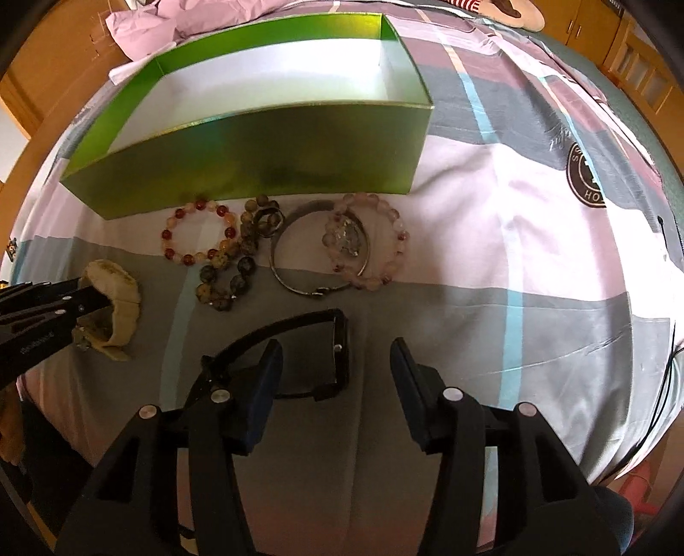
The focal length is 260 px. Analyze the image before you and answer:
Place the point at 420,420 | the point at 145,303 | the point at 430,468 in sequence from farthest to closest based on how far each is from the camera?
the point at 145,303 → the point at 430,468 → the point at 420,420

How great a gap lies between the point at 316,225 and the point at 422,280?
7.2cm

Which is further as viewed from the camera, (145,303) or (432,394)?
(145,303)

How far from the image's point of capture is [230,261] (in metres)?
0.156

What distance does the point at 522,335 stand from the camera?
0.134 meters

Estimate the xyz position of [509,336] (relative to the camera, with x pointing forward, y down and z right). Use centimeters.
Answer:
(13.4, 3.5, 10.6)

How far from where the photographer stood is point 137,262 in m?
0.160

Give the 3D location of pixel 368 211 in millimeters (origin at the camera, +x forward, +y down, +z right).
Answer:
(163, -43, 20)

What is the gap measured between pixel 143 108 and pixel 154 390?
0.290 m

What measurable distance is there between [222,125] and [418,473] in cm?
21.0

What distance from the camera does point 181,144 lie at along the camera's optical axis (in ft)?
0.374

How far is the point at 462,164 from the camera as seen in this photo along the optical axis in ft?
0.572

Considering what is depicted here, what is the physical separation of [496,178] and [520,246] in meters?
0.058

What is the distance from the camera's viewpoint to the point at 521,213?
160 millimetres

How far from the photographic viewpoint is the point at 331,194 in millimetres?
168

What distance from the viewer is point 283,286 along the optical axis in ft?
0.492

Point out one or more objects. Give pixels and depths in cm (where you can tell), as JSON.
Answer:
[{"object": "dark bead bracelet", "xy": [240, 265]}, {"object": "black watch", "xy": [337, 347], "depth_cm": 13.1}, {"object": "red bead bracelet", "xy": [197, 235]}, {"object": "bedspread", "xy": [534, 239], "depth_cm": 15.4}, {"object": "metal bangle", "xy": [308, 261]}, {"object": "pink bead bracelet", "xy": [384, 248]}]

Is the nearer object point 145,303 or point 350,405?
point 350,405
